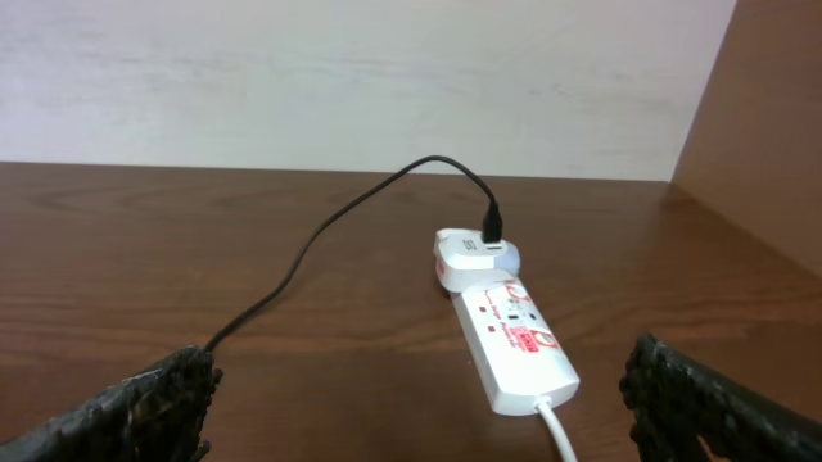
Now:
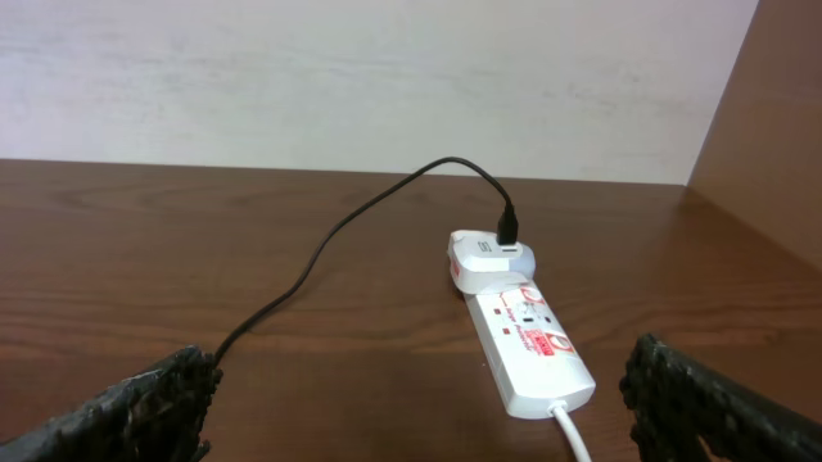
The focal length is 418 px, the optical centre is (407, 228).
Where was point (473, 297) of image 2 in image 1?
[458, 295]
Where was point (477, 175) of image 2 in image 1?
[461, 173]
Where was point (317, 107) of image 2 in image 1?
[302, 106]
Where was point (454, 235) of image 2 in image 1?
[439, 233]
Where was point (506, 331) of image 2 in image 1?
[491, 329]
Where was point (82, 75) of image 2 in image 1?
[60, 74]
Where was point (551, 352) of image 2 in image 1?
[536, 348]
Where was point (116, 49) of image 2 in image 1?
[95, 48]
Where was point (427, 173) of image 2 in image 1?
[411, 172]
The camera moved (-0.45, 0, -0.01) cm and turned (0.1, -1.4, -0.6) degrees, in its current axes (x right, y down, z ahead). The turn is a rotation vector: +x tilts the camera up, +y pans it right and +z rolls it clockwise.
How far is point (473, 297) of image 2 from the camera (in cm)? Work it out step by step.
Same point in image 1: (458, 295)
Lens distortion: small
With the camera's turn undone = (458, 295) rotated by (-0.1, 1.4, 0.6) degrees = (468, 297)
Parallax in x = 468 − 473 = -5 px, too small to triangulate
Depth ≈ 36.1 cm
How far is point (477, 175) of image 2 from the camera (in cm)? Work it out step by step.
Same point in image 1: (461, 173)
Lens distortion: small
With the camera's turn undone = (461, 173) rotated by (-0.1, 1.4, 0.6) degrees = (472, 174)
Parallax in x = 472 − 477 = -5 px, too small to triangulate
Depth ≈ 65.1 cm
